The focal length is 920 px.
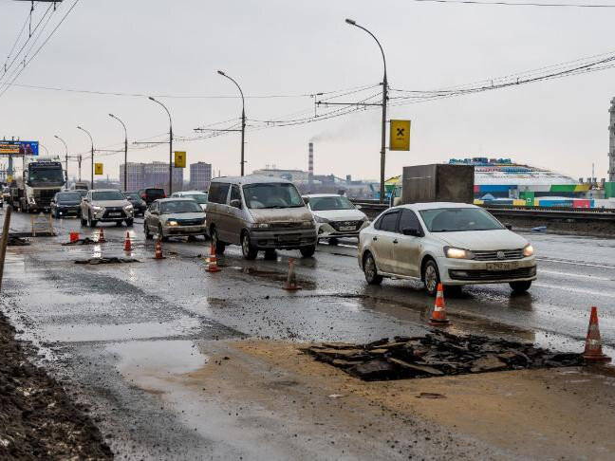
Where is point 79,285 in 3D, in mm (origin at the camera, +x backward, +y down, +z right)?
(-16687, 1012, -4162)

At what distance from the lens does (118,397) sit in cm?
755

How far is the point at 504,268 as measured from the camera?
559 inches

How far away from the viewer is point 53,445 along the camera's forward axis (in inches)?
240

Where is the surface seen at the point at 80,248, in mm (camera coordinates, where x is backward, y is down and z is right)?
(-27463, 527, -6821)

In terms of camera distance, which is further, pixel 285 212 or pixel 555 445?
pixel 285 212

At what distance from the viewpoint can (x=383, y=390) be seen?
7.72 m

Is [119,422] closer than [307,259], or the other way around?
[119,422]

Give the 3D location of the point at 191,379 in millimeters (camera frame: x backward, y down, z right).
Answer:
(-8227, 1342, -1044)

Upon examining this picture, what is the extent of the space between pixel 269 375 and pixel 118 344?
2560 mm

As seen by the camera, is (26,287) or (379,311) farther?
(26,287)

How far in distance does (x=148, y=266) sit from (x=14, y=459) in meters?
15.5

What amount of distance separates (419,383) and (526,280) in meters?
6.91

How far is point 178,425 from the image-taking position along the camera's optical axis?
6.64 metres

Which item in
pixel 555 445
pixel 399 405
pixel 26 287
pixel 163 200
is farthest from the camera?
pixel 163 200

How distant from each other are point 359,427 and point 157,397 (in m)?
1.95

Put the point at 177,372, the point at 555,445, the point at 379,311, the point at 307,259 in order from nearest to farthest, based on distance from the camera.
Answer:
the point at 555,445, the point at 177,372, the point at 379,311, the point at 307,259

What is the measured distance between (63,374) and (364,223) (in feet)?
66.4

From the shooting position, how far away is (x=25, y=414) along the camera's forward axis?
6.85 meters

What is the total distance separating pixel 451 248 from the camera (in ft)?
46.8

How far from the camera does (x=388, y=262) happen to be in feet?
52.4

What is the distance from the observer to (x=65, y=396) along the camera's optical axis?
7578 mm

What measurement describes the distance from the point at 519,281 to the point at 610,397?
23.5 feet
